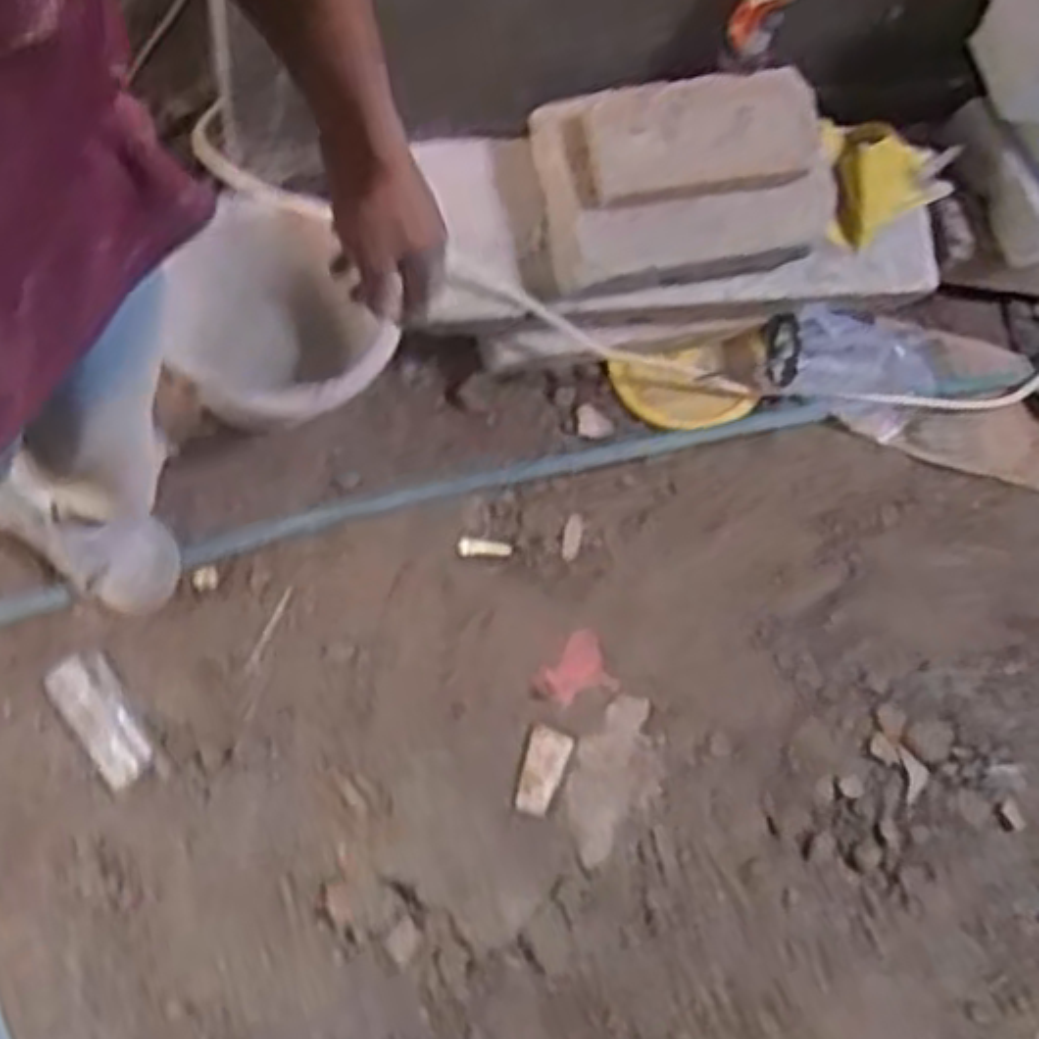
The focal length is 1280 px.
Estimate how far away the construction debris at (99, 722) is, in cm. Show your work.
Edges: (63, 659), (139, 780)
Actual size ≈ 13.8 cm
Size in pixels = √((139 − 63)² + (780 − 659)²) = 143 px
Distance = focal length × actual size ÷ size in pixels = 1280 × 13.8 ÷ 143 = 123.5 cm
